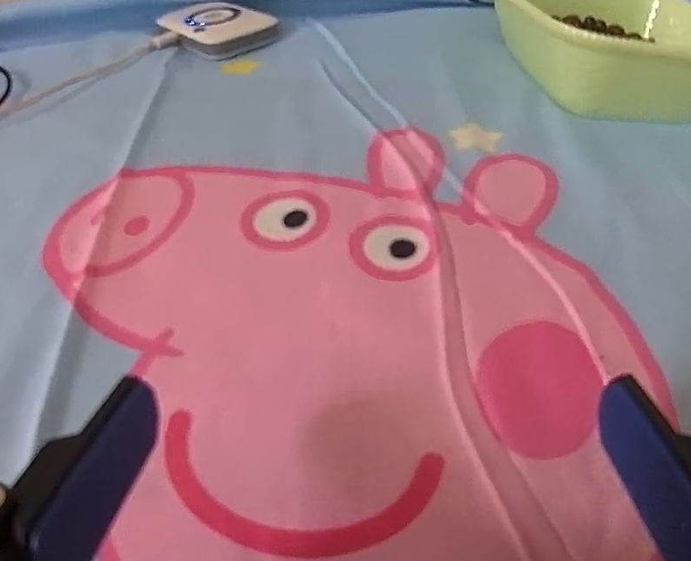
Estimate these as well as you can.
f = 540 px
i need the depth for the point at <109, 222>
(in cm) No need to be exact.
Around 21 centimetres
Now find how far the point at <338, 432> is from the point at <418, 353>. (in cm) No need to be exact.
Around 4 centimetres
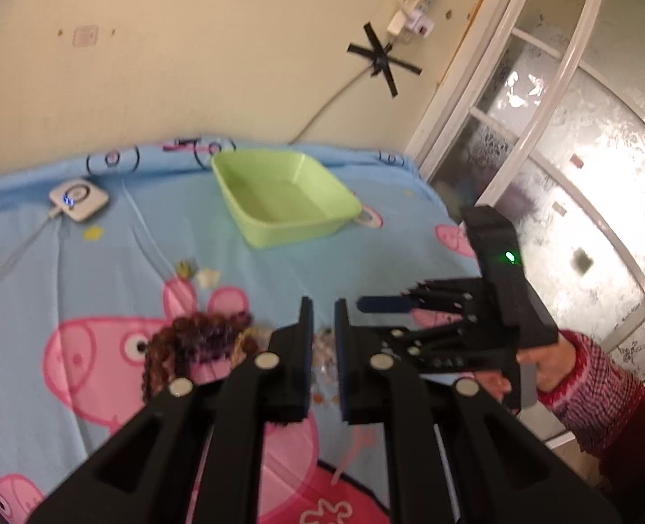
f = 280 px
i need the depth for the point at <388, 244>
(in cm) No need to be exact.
Around 43 centimetres
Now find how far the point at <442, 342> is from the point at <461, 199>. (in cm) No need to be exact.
Around 64 centimetres
